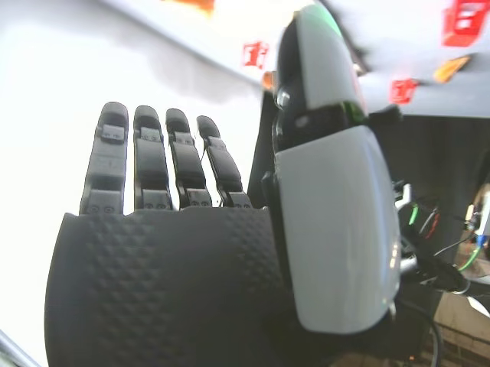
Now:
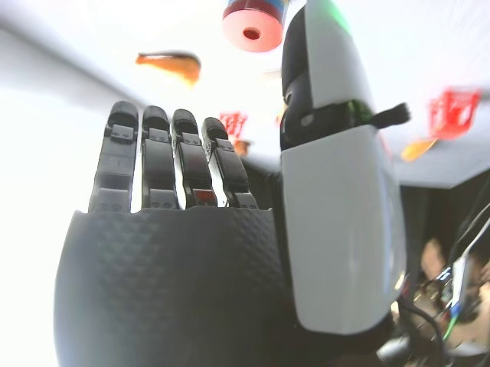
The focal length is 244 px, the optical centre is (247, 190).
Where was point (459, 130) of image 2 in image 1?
[469, 39]
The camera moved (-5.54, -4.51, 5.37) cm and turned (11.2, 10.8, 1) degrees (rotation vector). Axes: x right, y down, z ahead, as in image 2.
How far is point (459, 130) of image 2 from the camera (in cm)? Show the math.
Same point in image 1: (469, 39)
Lens distortion: too large to triangulate
Estimated depth ≈ 26.8 cm
